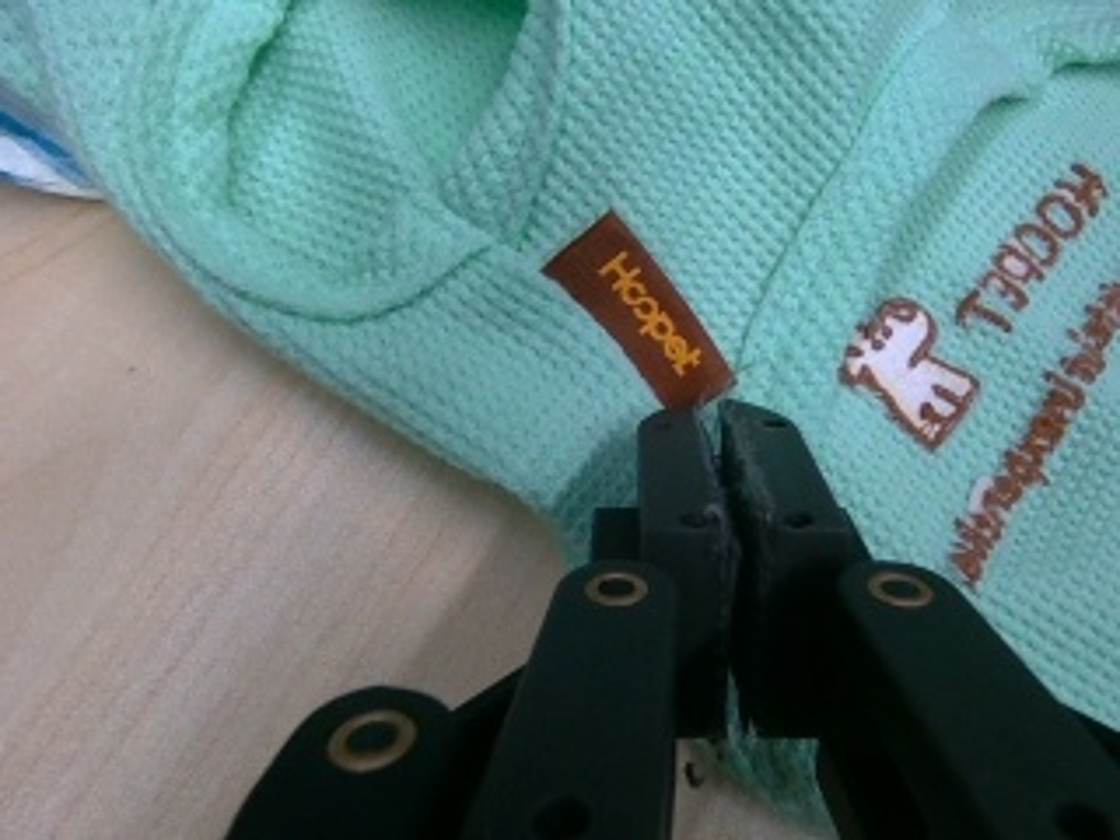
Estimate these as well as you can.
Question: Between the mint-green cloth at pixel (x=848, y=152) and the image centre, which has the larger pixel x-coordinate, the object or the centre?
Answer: the object

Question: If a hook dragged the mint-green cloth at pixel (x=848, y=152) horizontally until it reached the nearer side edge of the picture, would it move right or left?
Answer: right

